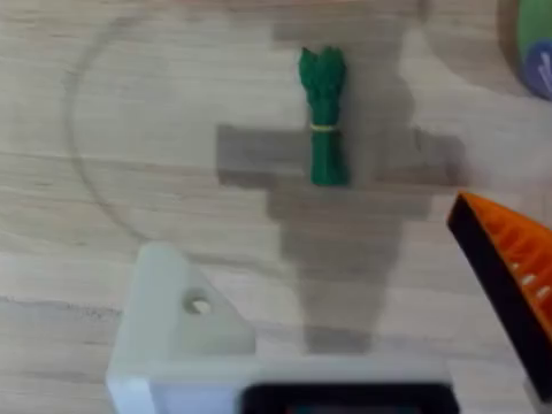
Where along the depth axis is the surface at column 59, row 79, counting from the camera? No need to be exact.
The surface at column 59, row 79 sits 0.33 m from the camera.

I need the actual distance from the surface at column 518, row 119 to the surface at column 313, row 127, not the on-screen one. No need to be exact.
Measured in 3D, the distance from the surface at column 518, row 119 to the surface at column 313, row 127 is 0.15 m.

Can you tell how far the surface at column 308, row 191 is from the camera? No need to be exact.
The distance from the camera to the surface at column 308, row 191 is 0.34 m.

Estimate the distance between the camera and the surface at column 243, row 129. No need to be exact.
The surface at column 243, row 129 sits 0.33 m from the camera.

